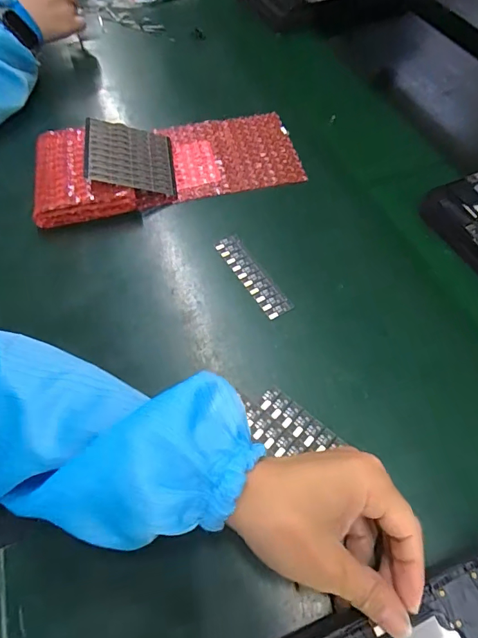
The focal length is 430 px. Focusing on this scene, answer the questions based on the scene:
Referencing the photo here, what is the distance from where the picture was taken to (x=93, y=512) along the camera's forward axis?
0.226 meters

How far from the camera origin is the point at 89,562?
28.0 centimetres

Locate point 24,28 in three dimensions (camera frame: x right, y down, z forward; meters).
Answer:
(-0.267, -0.364, 0.546)

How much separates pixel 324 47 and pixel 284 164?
15.71 inches

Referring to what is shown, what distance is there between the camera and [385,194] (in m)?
0.445

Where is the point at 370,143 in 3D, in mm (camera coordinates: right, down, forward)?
(156, -208, 496)

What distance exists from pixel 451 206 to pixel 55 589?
0.438m

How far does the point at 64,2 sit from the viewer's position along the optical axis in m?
0.533

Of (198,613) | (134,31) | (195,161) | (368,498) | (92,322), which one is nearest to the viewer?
(368,498)

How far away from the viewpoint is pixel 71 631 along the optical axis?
0.846ft

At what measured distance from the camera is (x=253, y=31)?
623 mm

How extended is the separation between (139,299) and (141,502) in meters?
0.197

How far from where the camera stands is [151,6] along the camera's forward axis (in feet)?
2.170

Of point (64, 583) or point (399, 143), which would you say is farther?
point (399, 143)

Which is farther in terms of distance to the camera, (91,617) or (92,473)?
(91,617)

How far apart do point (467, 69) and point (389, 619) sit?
0.672 meters

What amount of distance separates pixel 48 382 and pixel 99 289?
0.144 metres

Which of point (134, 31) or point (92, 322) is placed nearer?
point (92, 322)

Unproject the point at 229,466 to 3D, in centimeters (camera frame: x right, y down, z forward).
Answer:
(-0.5, 7.7, 22.3)

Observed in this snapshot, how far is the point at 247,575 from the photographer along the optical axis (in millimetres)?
273

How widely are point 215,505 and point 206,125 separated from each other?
408 millimetres

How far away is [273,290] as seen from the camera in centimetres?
36.8

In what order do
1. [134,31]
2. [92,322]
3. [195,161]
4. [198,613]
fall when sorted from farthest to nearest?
[134,31] → [195,161] → [92,322] → [198,613]
